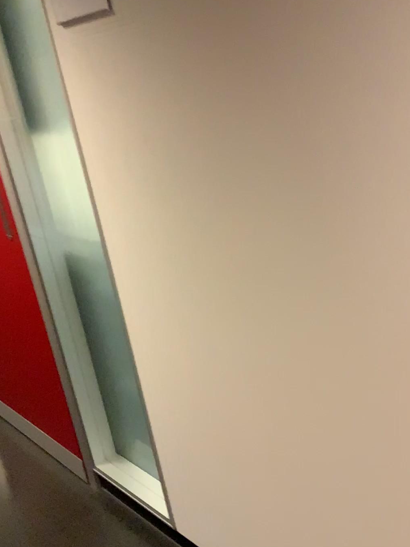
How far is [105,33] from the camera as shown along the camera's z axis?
132 centimetres

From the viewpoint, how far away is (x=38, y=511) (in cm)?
228

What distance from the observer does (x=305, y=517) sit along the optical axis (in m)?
1.40

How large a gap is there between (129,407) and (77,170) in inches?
31.1

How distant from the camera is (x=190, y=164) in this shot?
4.10 ft

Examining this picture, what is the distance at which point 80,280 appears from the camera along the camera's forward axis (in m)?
2.09

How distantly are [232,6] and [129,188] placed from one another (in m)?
0.58

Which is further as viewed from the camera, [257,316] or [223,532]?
[223,532]

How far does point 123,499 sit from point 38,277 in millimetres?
777

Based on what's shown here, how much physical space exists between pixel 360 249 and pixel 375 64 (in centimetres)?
29

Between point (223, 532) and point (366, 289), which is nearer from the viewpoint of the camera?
point (366, 289)

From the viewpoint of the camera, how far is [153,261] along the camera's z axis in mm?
1513

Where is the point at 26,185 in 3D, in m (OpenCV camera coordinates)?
(-0.55, -0.27, 1.99)

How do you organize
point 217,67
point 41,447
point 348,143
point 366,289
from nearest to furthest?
1. point 348,143
2. point 366,289
3. point 217,67
4. point 41,447

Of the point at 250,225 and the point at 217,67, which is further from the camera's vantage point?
the point at 250,225

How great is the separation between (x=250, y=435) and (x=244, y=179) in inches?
24.1

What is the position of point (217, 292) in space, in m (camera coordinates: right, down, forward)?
(0.03, 0.04, 1.34)

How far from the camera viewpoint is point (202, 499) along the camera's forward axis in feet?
5.78

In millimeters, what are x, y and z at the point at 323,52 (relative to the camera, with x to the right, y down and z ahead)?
(171, -318, 901)

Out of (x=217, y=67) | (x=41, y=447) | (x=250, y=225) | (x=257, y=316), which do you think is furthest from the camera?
(x=41, y=447)

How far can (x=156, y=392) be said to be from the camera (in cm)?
173

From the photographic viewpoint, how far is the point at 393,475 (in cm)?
113

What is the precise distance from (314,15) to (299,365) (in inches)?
24.8
